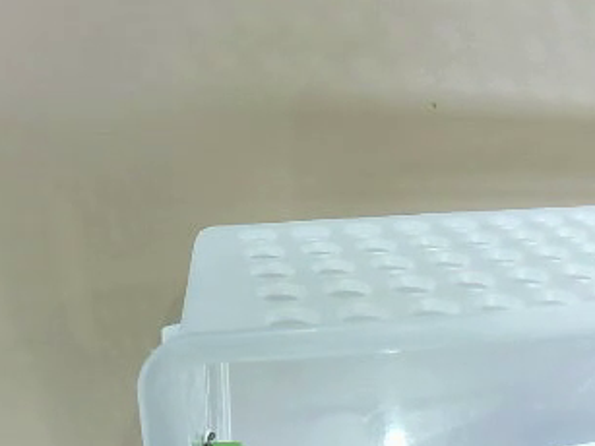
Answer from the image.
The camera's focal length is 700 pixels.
### What's the z-distance of point <518, 94> from the camera in centimeters? Format: JSON
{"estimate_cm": 18.8}

### Tell me: point <262, 297> or point <373, 72>, which is nearer the camera? Format: JSON
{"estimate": "point <262, 297>"}

### Give the depth of point <526, 45> relative to the camera. Give it in centimeters. Format: JSON
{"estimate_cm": 18.3}

### Judging from the image, how far is point <72, 146> from point <373, 72> in centimeters? Format: JSON
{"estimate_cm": 8.3}

### Point <526, 353> is less than 10 cm from camera, true? Format: JSON
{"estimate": false}

### Does point <72, 146> sit beyond the 41 cm mark from the camera? Format: JSON
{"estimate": false}

### Can you tell if point <254, 431> is more than 8 cm away from the camera? Format: JSON
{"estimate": true}

